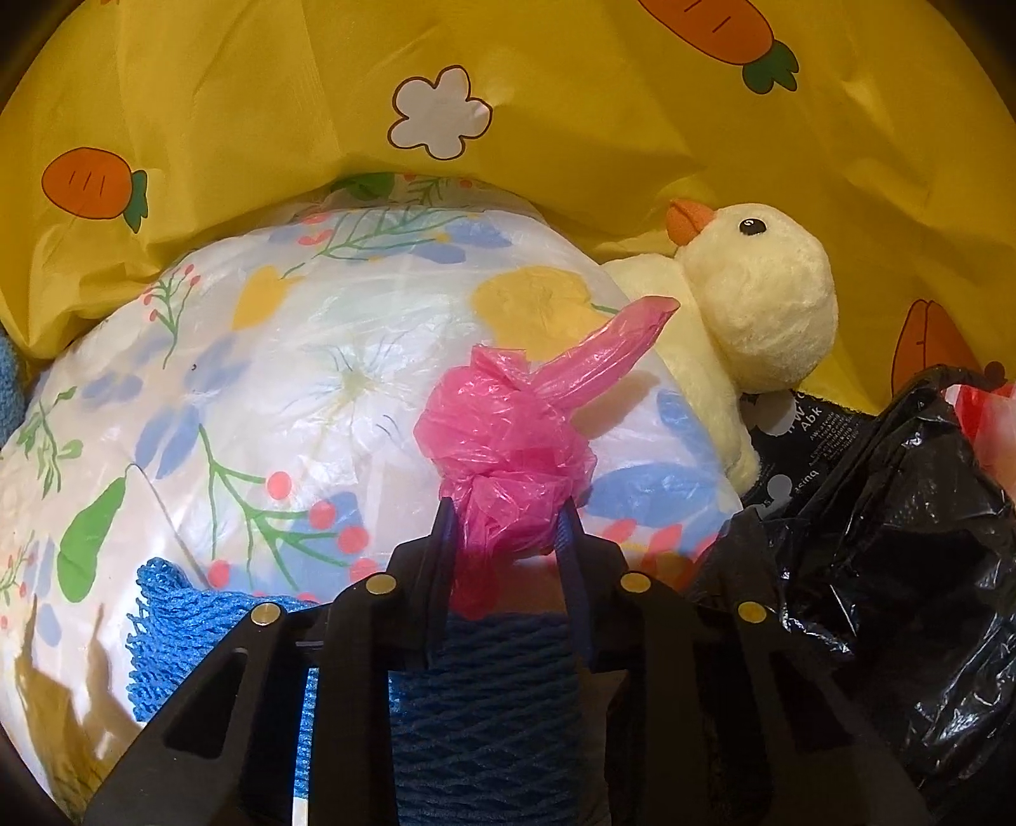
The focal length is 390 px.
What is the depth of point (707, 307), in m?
0.227
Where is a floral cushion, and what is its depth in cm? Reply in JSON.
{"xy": [253, 380], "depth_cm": 17.1}
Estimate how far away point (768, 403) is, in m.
0.303
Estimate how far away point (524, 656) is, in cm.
8.9
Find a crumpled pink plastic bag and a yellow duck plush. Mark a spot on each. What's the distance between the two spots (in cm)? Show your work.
Crumpled pink plastic bag: at (508, 433), depth ≈ 11.4 cm
Yellow duck plush: at (755, 305), depth ≈ 19.5 cm
Gap across the image ≈ 16.6 cm
Depth gap = 19.5 − 11.4 = 8.1 cm
Distance = √(gap across the image² + depth gap²) = √(16.6² + 8.1²) = 18.5 cm
